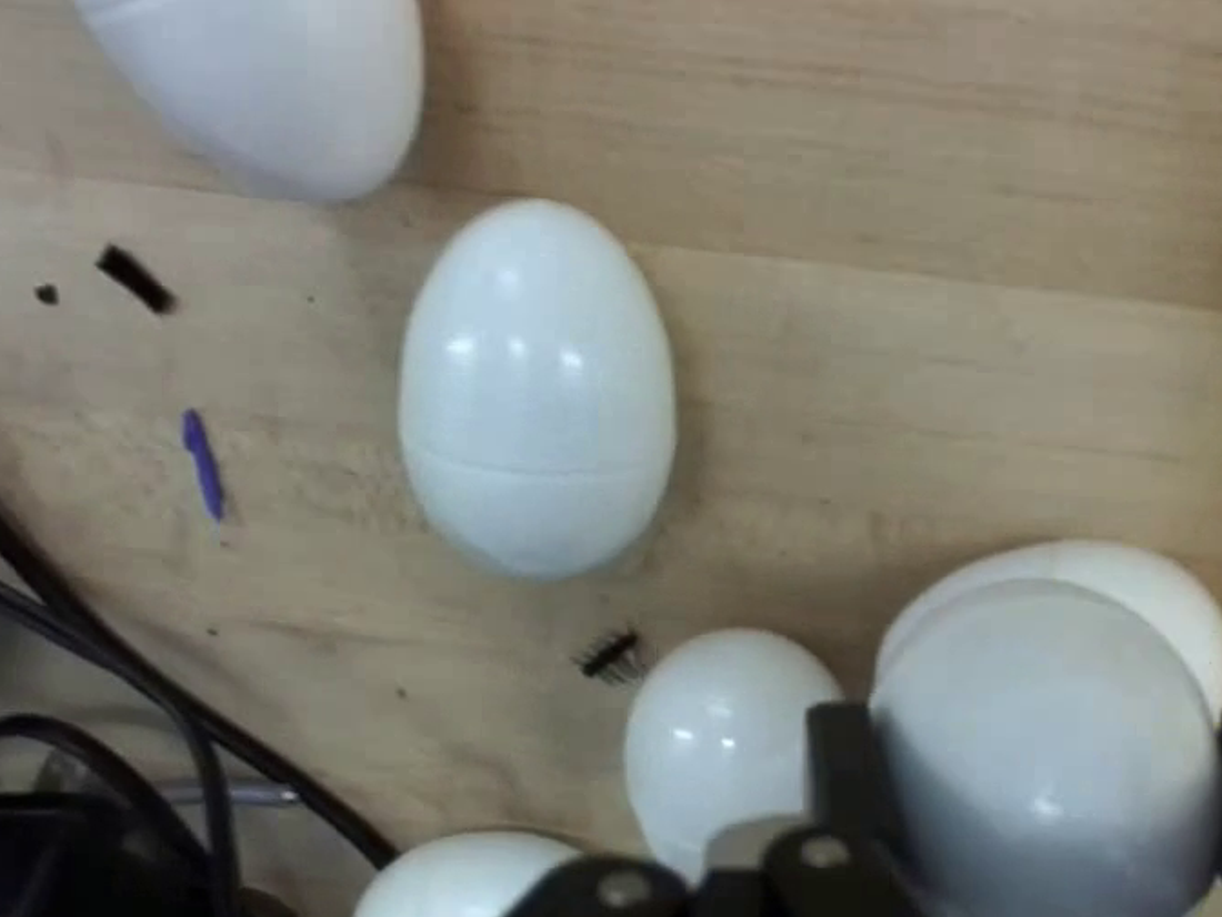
**Question:** How much jaw opening does the white egg at (539, 355) require? [cm] Reply in plain English.
**Answer:** It measures about 4.3 centimetres.

**Question:** Checking: how far is the white egg at (539, 355) from my camera right now? [cm] Reply in plain English.
**Answer:** 20.5 centimetres, roughly.

